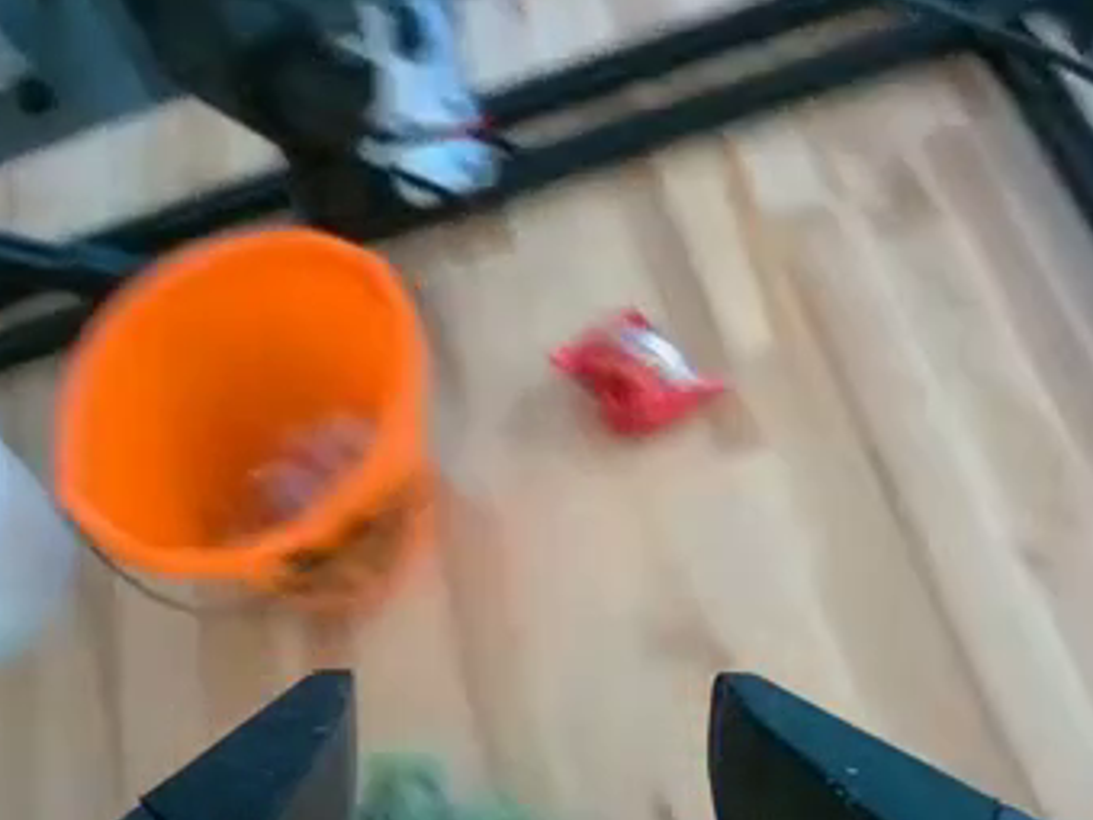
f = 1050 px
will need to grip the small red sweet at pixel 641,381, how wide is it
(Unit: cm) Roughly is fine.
5 centimeters

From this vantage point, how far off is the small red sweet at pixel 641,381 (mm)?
516 millimeters

